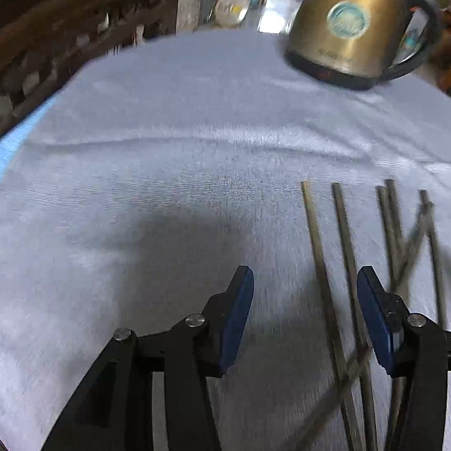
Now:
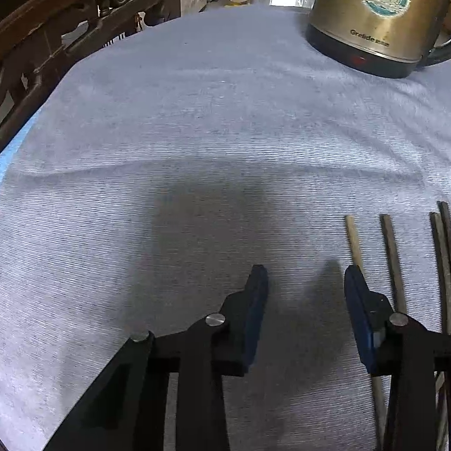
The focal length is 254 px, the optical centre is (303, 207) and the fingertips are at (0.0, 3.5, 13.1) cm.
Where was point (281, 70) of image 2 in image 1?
[261, 81]
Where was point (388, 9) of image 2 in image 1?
[350, 31]
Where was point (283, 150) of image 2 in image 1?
[257, 135]
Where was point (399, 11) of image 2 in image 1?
[359, 33]
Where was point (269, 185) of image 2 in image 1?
[244, 161]
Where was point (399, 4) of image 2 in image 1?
[359, 27]
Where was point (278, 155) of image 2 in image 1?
[253, 138]
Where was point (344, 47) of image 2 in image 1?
[313, 65]
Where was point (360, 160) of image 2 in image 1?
[318, 146]
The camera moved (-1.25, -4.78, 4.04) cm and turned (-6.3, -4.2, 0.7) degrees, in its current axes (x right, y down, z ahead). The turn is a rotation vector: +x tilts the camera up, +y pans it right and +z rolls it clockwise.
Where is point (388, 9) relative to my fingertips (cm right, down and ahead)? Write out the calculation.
In image 1: (350, 31)
Lens distortion: too large to triangulate
Depth by eye ≈ 18.8 cm
Right of the camera ≈ 8.7 cm
Down from the camera ≈ -20.1 cm
From the fingertips = (right, down, depth) − fingertips = (8.7, -20.1, 18.8) − (0.0, 3.5, 13.1) = (8.7, -23.6, 5.7) cm
If I closed now, would that point be between the fingertips? no
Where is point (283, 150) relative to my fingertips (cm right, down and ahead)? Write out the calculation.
In image 1: (257, 135)
Lens distortion: small
Corrected for the turn = (257, 135) rotated by (6.3, 4.2, -0.7) degrees = (274, 105)
Shift in y = 105 − 150 = -45 px
Pixels from centre = 105 − 207 = -102 px
Depth = (focal length × move down − pixels from centre × move ahead) / shift = (254 × (-4.78) − (-102) × 4.04) / (-45) = (-1214.12 − (-412.08)) / (-45) = -802.04 / (-45) = 17.8 cm
Right of the camera = (x − centre x) × depth / focal length = (283 − 303) × 17.8 / 254 = -1.4 cm
Down from the camera = (y − centre y) × depth / focal length = (150 − 207) × 17.8 / 254 = -4.0 cm
From the fingertips = (right, down, depth) − fingertips = (-1.4, -4.0, 17.8) − (0.0, 3.5, 13.1) = (-1.4, -7.5, 4.7) cm
If I closed now, would that point be between the fingertips? no
